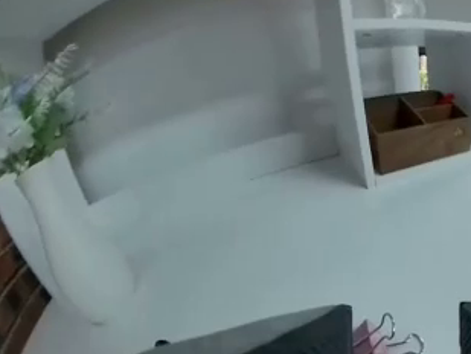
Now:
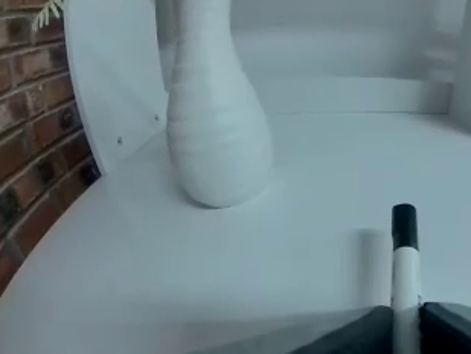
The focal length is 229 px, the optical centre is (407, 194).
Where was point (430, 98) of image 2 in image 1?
[312, 145]
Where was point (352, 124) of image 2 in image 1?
[226, 203]
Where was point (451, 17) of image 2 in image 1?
[321, 52]
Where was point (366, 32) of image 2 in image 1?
[237, 98]
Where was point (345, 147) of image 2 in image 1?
[200, 239]
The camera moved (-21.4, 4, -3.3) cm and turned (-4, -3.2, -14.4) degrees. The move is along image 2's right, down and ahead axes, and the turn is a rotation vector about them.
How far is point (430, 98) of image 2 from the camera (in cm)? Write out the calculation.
Match in image 1: (312, 145)
Lens distortion: too large to triangulate
Estimated depth ≈ 54.9 cm
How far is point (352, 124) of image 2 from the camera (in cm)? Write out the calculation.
Match in image 1: (226, 203)
Lens distortion: too large to triangulate
Estimated depth ≈ 42.6 cm
